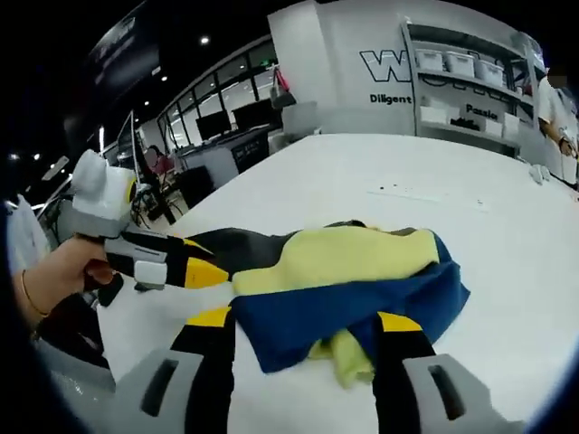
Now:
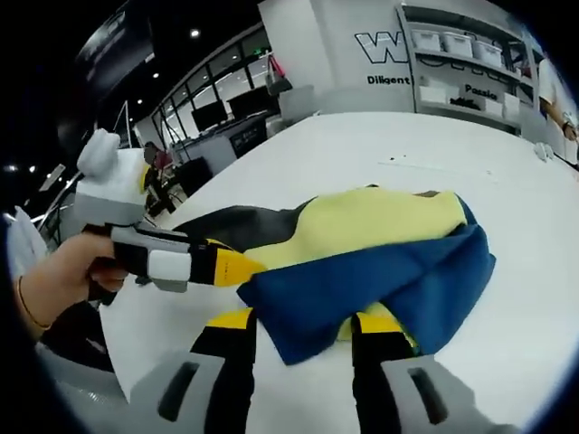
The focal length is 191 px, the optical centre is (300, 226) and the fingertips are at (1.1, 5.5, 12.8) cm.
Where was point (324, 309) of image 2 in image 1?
[299, 332]
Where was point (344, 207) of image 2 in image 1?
[325, 242]
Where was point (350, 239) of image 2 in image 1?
[328, 272]
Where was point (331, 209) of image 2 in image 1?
[313, 243]
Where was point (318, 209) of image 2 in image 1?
[302, 242]
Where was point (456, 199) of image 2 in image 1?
[431, 237]
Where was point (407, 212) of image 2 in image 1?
[381, 250]
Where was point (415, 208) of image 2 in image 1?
[389, 247]
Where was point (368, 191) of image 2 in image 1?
[349, 228]
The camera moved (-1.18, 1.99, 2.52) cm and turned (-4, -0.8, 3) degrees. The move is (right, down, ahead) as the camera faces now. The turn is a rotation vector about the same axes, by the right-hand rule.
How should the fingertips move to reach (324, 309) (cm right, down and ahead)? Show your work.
Match in image 1: (299, 332)
Lens distortion: too large to triangulate
Estimated depth ≈ 11.9 cm
Right of the camera ≈ 1.7 cm
Down from the camera ≈ 5.5 cm
Offset = (right, down, depth) - fingertips = (1.7, 5.5, 11.9) - (1.1, 5.5, 12.8) = (0.6, 0.0, -0.9) cm
Between the fingers? yes
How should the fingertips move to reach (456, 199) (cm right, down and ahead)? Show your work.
Match in image 1: (431, 237)
Lens distortion: too large to triangulate
Estimated depth ≈ 13.9 cm
Right of the camera ≈ 15.2 cm
Down from the camera ≈ -2.6 cm
Offset = (right, down, depth) - fingertips = (15.2, -2.6, 13.9) - (1.1, 5.5, 12.8) = (14.1, -8.1, 1.1) cm
Between the fingers? no
